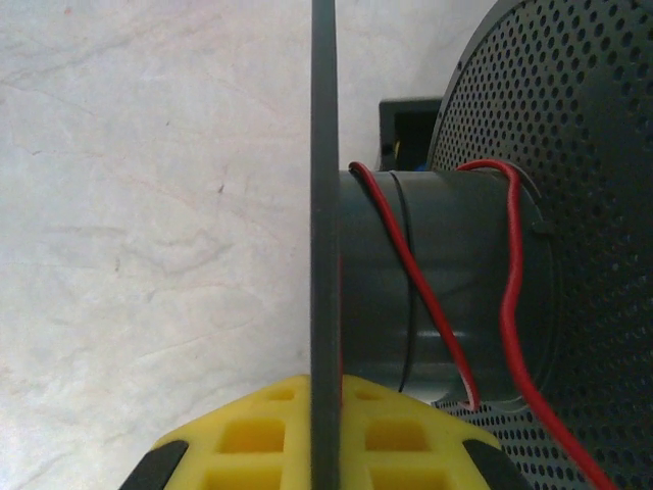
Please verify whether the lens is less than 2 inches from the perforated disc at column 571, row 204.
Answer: no
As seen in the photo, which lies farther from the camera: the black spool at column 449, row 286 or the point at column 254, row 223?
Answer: the point at column 254, row 223
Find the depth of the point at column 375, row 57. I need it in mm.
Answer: about 353 millimeters
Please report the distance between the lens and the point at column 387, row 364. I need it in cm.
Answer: about 11.6 centimeters
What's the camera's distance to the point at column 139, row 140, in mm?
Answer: about 364 millimeters
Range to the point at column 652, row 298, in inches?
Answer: about 3.2 inches
